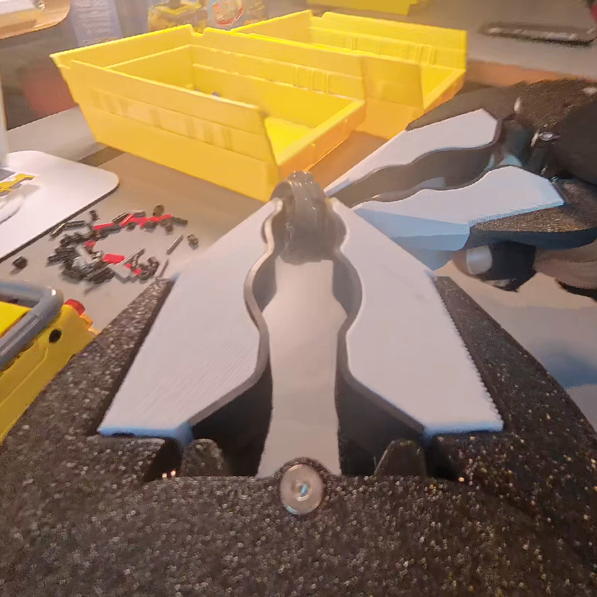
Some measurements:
<question>Report the depth value at the spot at x=381, y=362. [centimetres]</question>
<answer>7.7 centimeters</answer>
<question>Estimate, in the real 3D scene, the distance from the small black ridged plastic wheel at x=299, y=229 to the spot at x=592, y=595. [centimetres]</question>
<answer>11.9 centimeters</answer>
<question>Tell me how far it is between the spot at x=524, y=423 and the spot at x=381, y=362. [centimetres]</question>
<answer>2.5 centimeters</answer>
<question>The spot at x=524, y=423: less than 4 centimeters from camera? (Y/N)</question>
<answer>N</answer>
